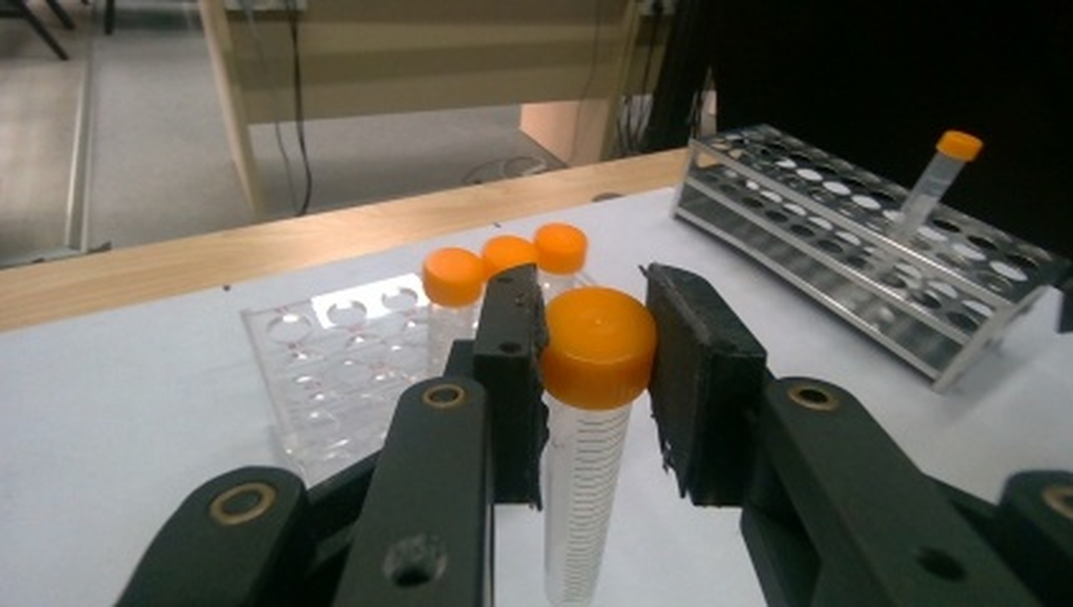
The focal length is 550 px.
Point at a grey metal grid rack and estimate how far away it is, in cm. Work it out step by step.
Location: (932, 294)
Endpoints: (683, 180), (1005, 327)
Size in the image = √((1005 - 683)² + (327 - 180)²) = 354 px
Real size ≈ 24.0 cm
Depth = focal length × real size / size in the image = 550 × 24.0 / 354 = 37.3 cm
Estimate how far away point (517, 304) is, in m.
0.092
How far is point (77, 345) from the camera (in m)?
0.298
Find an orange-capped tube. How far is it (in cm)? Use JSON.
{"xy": [598, 355], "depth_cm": 9.5}
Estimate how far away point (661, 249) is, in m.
0.447
